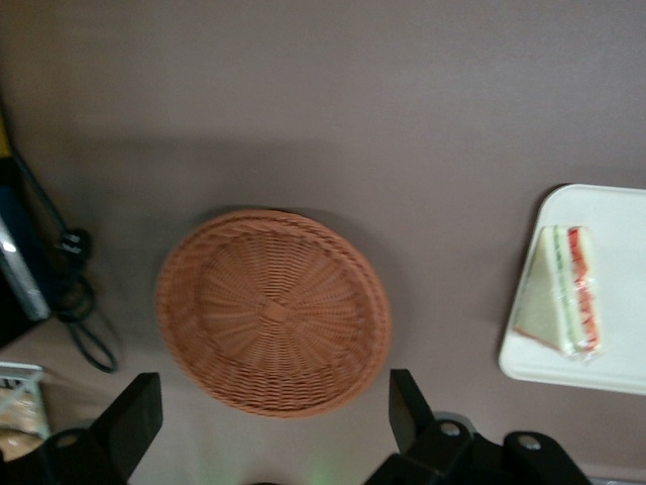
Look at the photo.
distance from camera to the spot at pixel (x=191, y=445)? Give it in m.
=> 0.645 metres
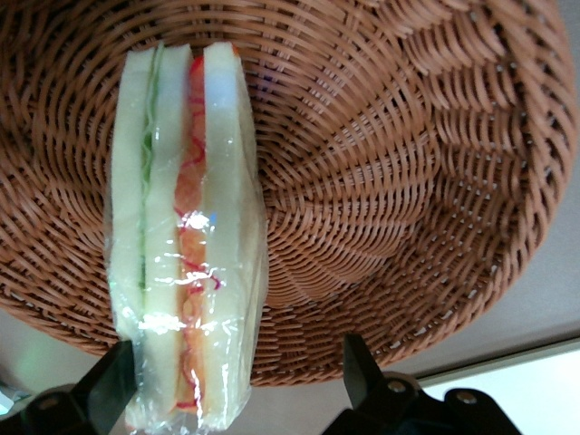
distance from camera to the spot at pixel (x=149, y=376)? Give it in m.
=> 0.129 metres
